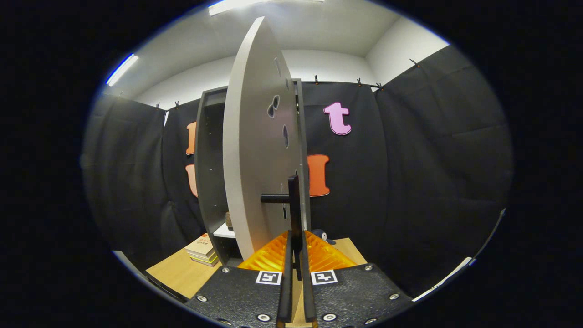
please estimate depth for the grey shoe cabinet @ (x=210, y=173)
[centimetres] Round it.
50

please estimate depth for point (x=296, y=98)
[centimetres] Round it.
43

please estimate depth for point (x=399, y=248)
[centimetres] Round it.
75

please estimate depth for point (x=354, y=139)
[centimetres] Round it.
88

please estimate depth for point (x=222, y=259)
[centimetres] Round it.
44

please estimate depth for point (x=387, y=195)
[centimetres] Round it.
87

